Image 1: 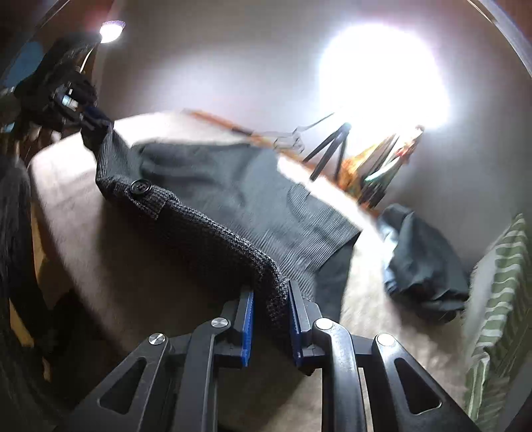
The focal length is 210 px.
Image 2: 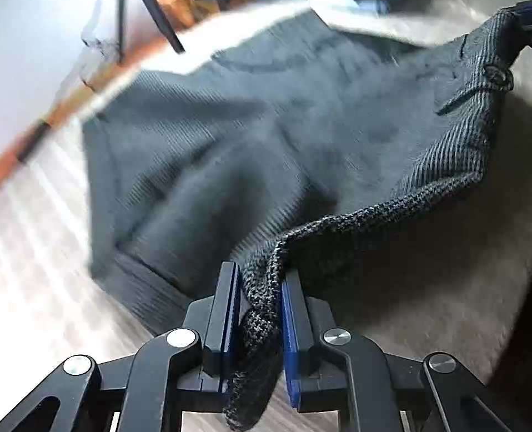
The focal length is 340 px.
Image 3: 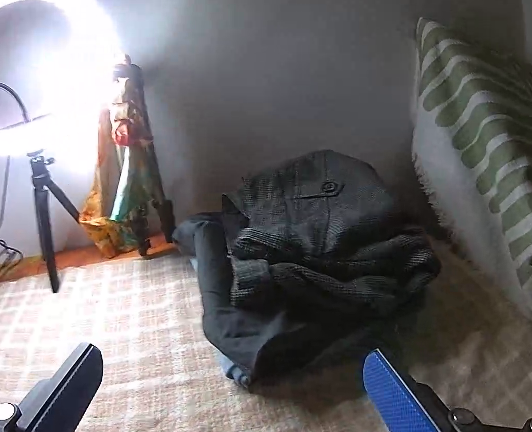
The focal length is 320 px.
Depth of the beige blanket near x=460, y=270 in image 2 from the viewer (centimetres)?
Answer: I'd estimate 21.1cm.
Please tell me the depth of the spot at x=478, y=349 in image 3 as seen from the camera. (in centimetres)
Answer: Around 28.2cm.
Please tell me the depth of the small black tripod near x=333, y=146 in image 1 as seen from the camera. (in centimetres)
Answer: Roughly 48.7cm.
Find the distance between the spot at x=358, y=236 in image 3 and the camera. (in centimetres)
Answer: That's 30.1cm.
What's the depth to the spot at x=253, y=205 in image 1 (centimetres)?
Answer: It's roughly 30.8cm from the lens.
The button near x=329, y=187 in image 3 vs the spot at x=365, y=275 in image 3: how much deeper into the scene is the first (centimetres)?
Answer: The gap is 11.1cm.
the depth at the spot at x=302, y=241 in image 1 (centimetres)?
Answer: That's 29.8cm.
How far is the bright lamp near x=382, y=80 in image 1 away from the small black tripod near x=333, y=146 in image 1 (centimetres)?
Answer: Looks like 23.7cm.
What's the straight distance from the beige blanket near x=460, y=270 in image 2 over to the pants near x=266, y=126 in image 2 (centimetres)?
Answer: It comes to 19.1cm.
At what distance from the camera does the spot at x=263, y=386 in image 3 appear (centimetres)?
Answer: Depth: 26.3cm.
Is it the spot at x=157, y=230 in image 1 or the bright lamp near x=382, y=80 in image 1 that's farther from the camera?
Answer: The bright lamp near x=382, y=80 in image 1.
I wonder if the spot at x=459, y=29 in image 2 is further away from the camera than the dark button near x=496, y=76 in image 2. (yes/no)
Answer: Yes
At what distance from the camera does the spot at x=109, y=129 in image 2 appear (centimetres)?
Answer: It's roughly 34.4cm from the lens.
